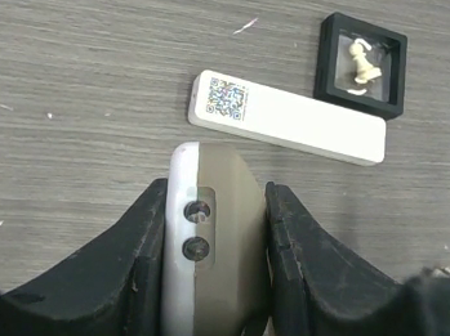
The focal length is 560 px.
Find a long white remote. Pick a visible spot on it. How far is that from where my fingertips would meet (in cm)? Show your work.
Where the fingertips would meet: at (216, 197), depth: about 14.9 cm
Long white remote: at (245, 108), depth: about 38.4 cm
Forward = object depth - fingertip depth = 38.4 - 14.9 = 23.5 cm
Right of the fingertips: about 1.5 cm
Down from the fingertips: about -3.2 cm
Total distance = sqrt(forward^2 + right^2 + down^2) = sqrt(23.5^2 + 1.5^2 + (-3.2)^2) = 23.8 cm
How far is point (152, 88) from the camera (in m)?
0.39
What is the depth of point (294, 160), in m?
0.41
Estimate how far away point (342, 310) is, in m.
0.07
